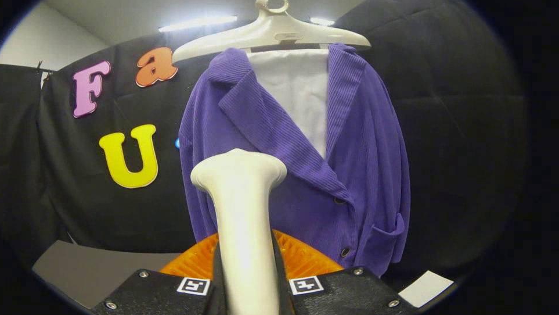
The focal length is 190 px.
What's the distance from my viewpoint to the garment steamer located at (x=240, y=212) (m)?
About 0.122 m.
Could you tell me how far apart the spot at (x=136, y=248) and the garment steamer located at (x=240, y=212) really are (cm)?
Roughly 99.1 cm.
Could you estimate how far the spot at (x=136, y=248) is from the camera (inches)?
The depth is 25.7 in.
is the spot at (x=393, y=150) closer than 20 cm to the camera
no
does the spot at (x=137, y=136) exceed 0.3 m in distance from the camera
yes
